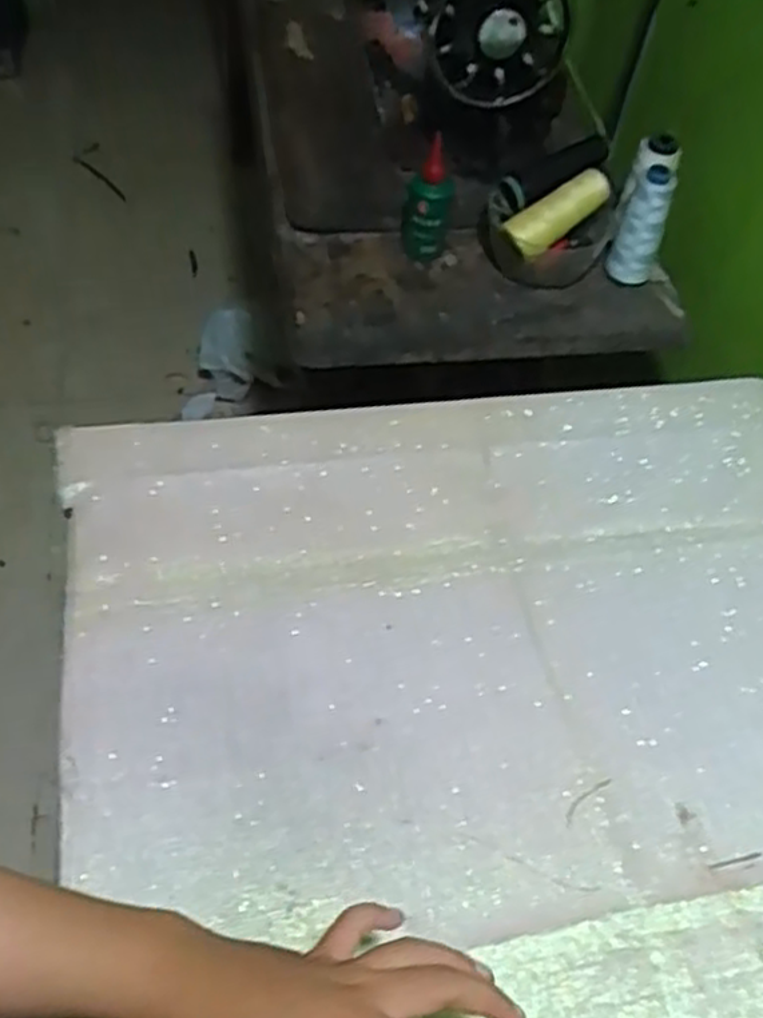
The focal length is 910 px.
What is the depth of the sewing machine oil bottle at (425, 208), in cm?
86.3
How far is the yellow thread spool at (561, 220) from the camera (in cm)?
86.0
